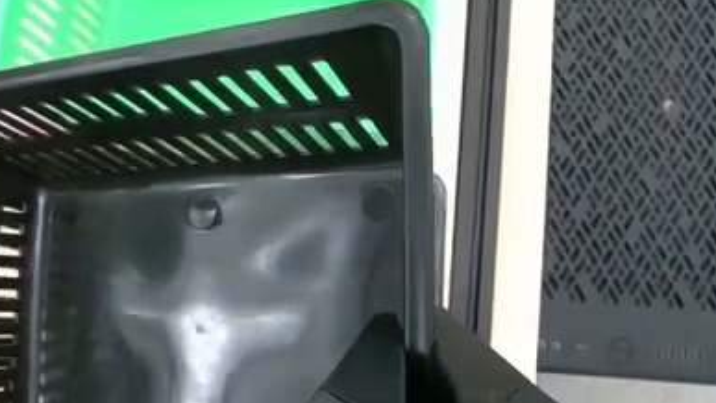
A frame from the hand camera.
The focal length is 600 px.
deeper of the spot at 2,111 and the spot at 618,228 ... spot at 618,228
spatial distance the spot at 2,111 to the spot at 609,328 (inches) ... 21.9
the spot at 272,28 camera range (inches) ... 4.3
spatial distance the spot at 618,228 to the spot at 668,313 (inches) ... 3.6
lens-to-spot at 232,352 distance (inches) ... 6.0
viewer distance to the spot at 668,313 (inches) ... 22.6
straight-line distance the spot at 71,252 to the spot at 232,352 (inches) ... 2.4
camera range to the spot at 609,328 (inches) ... 22.4
